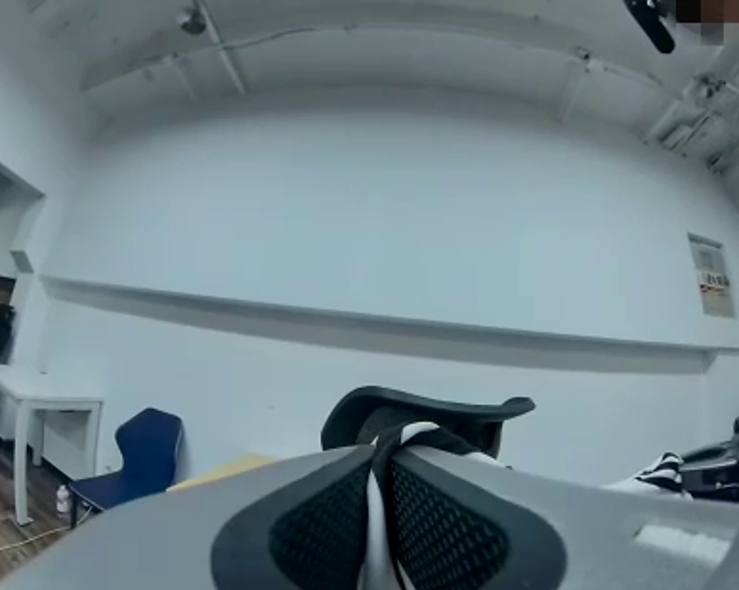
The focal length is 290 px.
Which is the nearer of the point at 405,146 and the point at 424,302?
the point at 424,302

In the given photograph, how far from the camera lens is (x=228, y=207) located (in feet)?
5.144

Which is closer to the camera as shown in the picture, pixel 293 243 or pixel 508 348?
pixel 508 348

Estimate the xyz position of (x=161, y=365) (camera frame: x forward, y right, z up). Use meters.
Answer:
(1.494, -1.241, -0.418)

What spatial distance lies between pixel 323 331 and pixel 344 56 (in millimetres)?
1715

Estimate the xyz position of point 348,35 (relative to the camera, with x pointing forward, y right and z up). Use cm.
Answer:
(139.3, -14.1, 156.5)

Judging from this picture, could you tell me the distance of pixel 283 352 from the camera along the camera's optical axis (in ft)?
4.746

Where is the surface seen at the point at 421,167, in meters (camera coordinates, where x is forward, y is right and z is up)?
(1.516, 0.284, 0.717)

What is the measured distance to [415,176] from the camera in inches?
59.15

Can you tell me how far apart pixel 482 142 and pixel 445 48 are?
2.051ft

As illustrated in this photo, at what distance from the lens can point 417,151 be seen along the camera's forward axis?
1545 millimetres

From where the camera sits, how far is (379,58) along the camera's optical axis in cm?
152.5

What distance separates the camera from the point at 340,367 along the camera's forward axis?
1398mm

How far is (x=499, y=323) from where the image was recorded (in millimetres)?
1262

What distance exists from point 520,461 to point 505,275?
91.5cm

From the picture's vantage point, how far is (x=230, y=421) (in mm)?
1385

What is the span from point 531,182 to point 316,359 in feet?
5.031

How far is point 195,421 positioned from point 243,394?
34.9 centimetres

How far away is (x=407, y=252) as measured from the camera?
1391mm

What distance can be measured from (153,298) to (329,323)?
1.180 meters

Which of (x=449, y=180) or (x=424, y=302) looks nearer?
(x=424, y=302)
